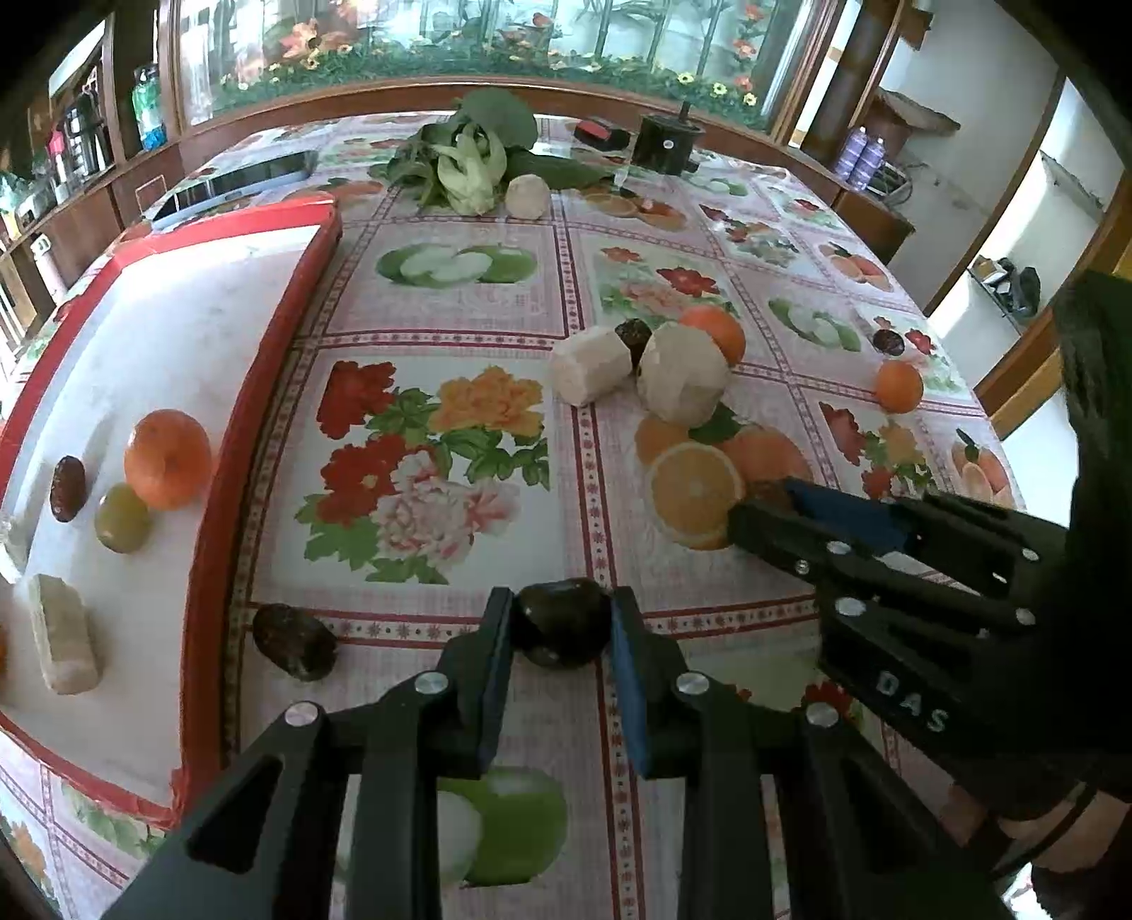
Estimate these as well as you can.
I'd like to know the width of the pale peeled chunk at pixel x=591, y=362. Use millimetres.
32
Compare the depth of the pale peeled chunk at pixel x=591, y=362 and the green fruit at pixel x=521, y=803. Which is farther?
pale peeled chunk
